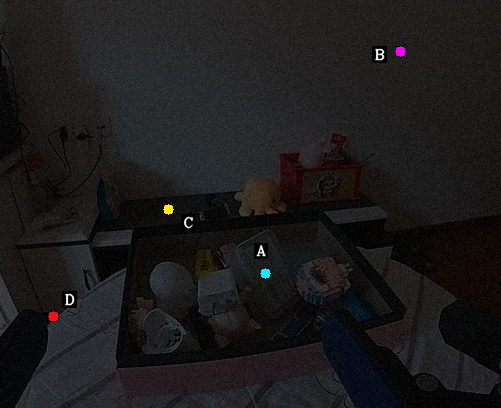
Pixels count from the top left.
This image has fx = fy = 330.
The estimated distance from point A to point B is 63 inches.
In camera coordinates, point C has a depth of 53 inches.
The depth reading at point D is 45 inches.
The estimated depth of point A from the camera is 14 inches.
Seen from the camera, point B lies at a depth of 58 inches.
